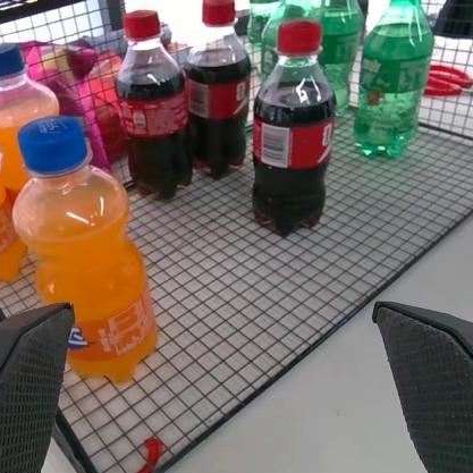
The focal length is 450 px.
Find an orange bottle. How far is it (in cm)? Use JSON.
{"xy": [73, 209], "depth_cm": 20.4}
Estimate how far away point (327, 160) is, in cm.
33.7
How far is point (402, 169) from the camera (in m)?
0.437
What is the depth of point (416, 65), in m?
0.388
